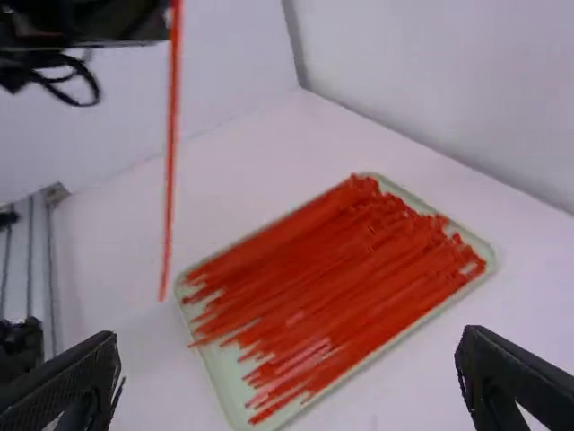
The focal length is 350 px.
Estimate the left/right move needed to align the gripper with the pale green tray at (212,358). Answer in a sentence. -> In the left-right direction, the pale green tray is displaced from the claw by 9.2 centimeters left.
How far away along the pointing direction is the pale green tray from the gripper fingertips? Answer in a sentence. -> The pale green tray lies ahead of the gripper tips, along the gripper axis, by 23.2 centimeters.
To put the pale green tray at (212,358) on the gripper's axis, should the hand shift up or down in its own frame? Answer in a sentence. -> In the tool frame, the vertical direction toward the pale green tray at (212,358) is down.
